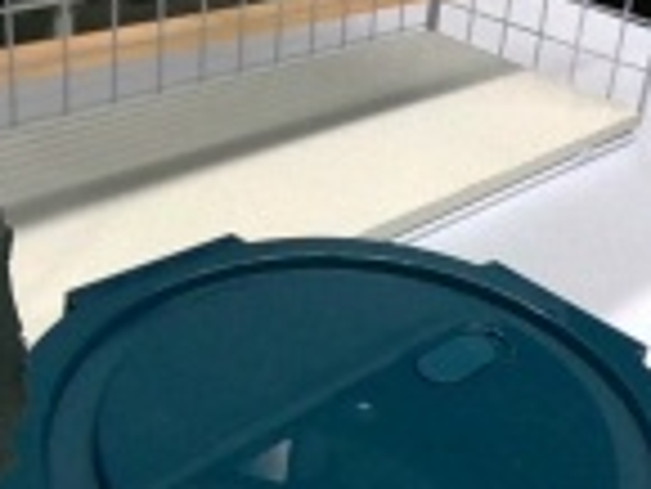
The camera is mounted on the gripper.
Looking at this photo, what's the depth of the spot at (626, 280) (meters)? The depth is 0.40 meters.
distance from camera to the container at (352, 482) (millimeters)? 191 millimeters, roughly.
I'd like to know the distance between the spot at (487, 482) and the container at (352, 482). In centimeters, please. approx 3 centimeters
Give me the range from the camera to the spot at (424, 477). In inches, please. It's about 8 inches away.
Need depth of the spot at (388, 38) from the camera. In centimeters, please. The camera is 59 centimeters from the spot at (388, 38).
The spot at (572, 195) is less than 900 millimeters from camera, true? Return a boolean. true
